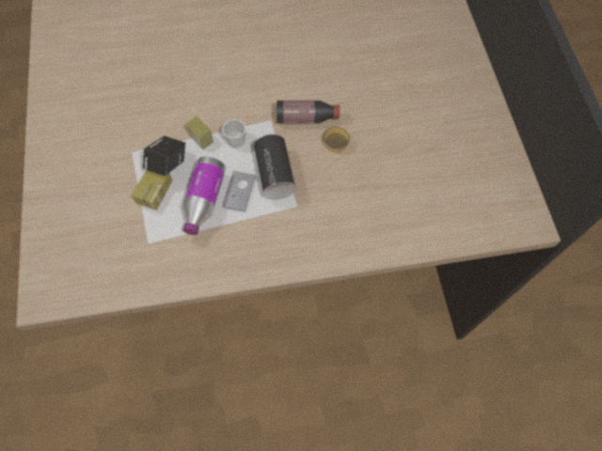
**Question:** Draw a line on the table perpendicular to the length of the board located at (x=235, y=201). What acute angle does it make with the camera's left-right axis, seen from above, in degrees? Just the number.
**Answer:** 12

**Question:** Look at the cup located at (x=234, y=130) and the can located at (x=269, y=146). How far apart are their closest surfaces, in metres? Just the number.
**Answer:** 0.030

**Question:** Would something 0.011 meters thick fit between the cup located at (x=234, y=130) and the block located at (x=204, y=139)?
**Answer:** Yes

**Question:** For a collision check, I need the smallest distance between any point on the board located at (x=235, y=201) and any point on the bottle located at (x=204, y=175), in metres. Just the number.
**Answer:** 0.016

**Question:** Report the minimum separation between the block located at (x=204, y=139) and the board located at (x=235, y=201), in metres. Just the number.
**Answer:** 0.086

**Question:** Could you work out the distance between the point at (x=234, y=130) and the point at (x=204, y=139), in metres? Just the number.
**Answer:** 0.071

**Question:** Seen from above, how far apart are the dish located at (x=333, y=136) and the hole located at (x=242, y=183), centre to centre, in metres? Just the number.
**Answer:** 0.221

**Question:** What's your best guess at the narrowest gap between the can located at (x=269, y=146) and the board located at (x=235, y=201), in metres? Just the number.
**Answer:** 0.015

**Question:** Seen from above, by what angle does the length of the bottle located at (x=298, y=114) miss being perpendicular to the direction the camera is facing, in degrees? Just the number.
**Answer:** 0

